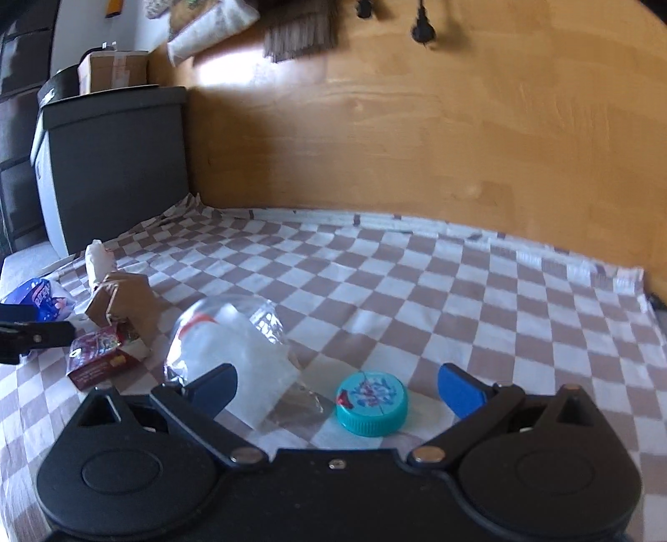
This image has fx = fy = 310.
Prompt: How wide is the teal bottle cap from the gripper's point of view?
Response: 1.8 inches

